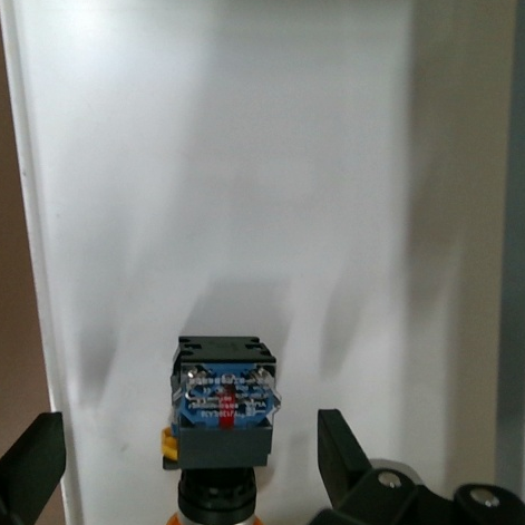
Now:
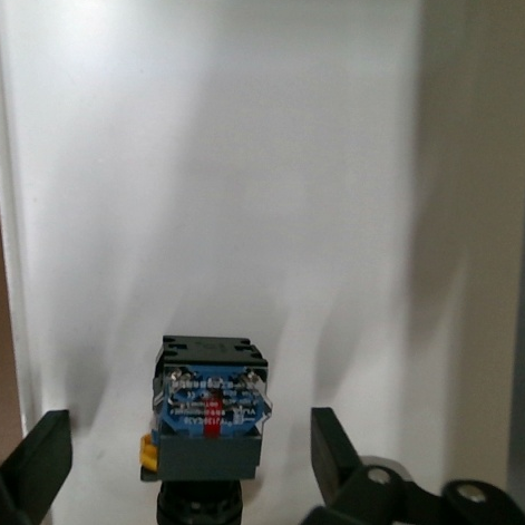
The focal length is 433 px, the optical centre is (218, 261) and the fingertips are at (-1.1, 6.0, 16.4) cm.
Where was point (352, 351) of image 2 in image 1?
[355, 333]
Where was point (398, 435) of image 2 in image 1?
[400, 408]
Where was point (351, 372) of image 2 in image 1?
[355, 353]
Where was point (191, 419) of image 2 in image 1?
[207, 412]
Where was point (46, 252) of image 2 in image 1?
[68, 260]
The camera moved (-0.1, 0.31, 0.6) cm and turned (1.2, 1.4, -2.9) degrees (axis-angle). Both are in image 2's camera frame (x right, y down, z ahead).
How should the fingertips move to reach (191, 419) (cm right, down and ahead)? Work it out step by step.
Same point in image 1: (207, 412)
Lens distortion: small
Corrected for the turn = (207, 412) rotated by (-1.2, -1.4, 2.9) degrees = (188, 421)
Parallax in x = 188 - 191 = -3 px, too small to triangulate
Depth: about 13.1 cm
Right of the camera = (x - centre x) * depth / focal length = (191 - 218) * 13.1 / 433 = -0.8 cm
Down from the camera = (y - centre y) * depth / focal length = (419 - 261) * 13.1 / 433 = 4.8 cm
From the fingertips = (right, down, depth) - fingertips = (-0.8, 4.8, 13.1) - (-1.1, 6.0, 16.4) = (0.3, -1.2, -3.3) cm
Is that point where the fingertips would close? maybe
